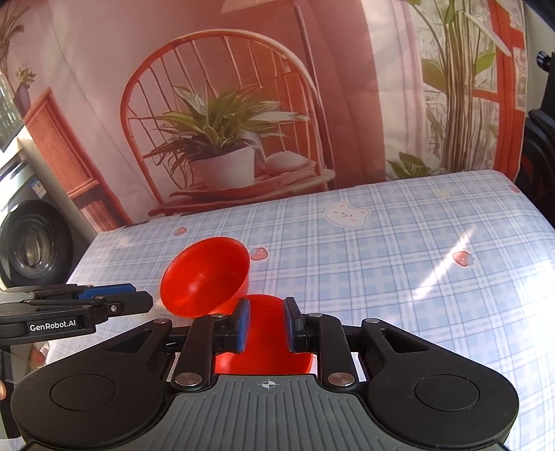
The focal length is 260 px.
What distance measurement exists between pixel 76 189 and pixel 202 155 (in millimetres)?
420

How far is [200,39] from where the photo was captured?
33.0cm

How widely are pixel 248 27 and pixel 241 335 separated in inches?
17.48

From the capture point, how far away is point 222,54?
0.352 metres

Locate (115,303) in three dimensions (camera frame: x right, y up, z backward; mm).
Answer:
(-122, -49, -180)

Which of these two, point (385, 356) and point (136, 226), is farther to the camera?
point (136, 226)

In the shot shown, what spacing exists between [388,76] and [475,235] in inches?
11.97

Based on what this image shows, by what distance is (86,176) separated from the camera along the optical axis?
55.1 cm

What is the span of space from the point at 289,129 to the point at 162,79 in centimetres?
26.3

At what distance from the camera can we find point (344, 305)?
0.267 meters

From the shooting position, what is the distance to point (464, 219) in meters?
0.282

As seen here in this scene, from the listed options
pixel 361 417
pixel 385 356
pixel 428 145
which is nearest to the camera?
pixel 361 417

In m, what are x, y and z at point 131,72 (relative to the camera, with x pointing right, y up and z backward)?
(-0.260, 0.326, -0.368)

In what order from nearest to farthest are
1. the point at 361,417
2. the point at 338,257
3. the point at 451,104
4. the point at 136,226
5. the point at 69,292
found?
1. the point at 361,417
2. the point at 69,292
3. the point at 338,257
4. the point at 451,104
5. the point at 136,226

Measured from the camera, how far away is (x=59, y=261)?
105.5 cm

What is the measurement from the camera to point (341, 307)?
0.870ft

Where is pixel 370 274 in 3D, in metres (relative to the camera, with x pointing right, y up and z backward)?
(0.120, -0.038, -0.281)

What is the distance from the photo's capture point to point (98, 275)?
0.448m

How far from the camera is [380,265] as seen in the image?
0.933 ft

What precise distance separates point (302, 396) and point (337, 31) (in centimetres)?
46.8

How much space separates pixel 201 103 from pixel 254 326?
1.314 feet

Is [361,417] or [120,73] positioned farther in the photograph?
[120,73]

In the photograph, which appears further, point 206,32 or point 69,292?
point 206,32
